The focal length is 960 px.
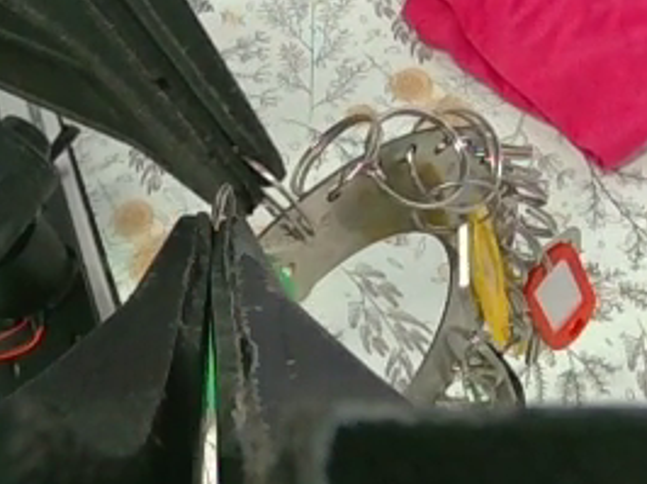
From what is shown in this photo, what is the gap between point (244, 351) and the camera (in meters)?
0.09

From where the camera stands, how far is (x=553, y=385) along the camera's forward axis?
512 millimetres

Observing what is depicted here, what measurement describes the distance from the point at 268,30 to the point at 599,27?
0.23 m

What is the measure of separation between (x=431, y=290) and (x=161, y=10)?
40.9 centimetres

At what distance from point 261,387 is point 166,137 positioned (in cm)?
8.9

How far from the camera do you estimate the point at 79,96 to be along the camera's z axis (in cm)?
18.8

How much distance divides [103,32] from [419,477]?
13.4 centimetres

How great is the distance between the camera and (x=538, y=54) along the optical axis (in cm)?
60.3

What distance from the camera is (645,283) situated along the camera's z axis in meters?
0.53

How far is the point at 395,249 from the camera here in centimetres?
56.9

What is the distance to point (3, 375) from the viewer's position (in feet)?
1.84

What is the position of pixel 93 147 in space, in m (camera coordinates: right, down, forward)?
(-0.161, -0.066, 0.652)

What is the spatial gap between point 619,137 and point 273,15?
0.862 feet

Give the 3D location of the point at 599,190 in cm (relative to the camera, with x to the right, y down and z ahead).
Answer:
(15.7, -3.1, 56.7)

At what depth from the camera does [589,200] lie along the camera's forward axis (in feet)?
1.85

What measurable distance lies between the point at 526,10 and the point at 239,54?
0.20 m

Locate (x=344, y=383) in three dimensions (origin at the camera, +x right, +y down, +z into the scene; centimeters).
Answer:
(0.2, 1.2, 8.7)

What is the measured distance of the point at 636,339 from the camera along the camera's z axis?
0.52m
